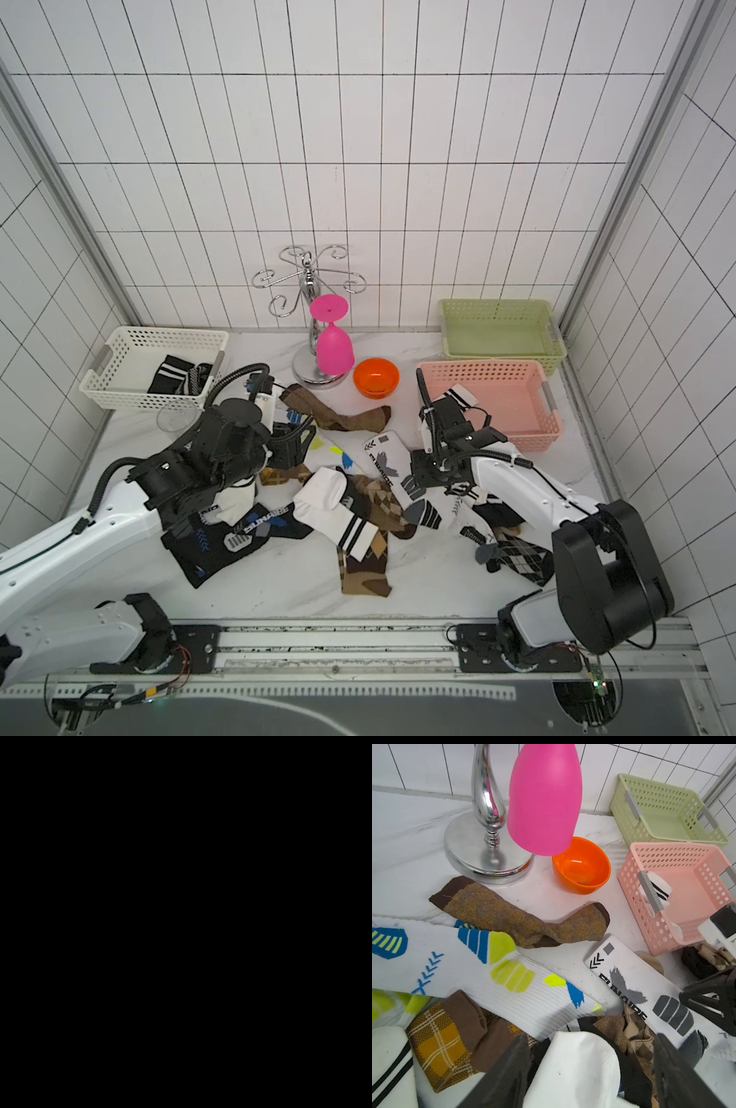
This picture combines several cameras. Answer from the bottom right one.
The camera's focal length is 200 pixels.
gap between jaw tips and the white sock seen at (543, 1002)? A rough figure will do. 194 mm
